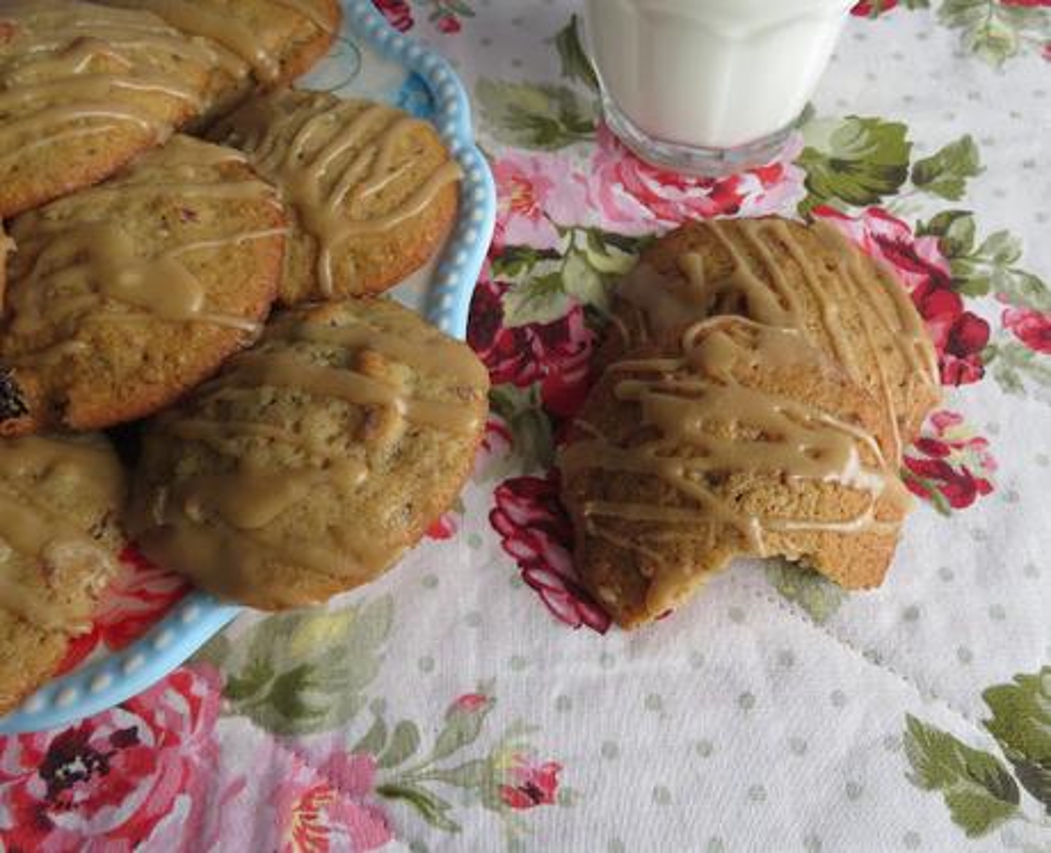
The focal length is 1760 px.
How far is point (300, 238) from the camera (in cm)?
40.0
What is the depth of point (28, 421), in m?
0.372
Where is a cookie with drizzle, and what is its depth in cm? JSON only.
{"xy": [348, 188], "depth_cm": 40.0}
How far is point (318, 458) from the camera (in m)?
0.365
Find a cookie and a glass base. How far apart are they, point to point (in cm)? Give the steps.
Cookie: at (311, 456), depth: about 36.6 cm
Glass base: at (693, 154), depth: about 46.7 cm
Difference in the image plane: about 11.9 cm
Depth difference = 46.7 - 36.6 = 10.1 cm
Distance = sqrt(difference in the image plane^2 + depth difference^2) = sqrt(11.9^2 + 10.1^2) = 15.6 cm
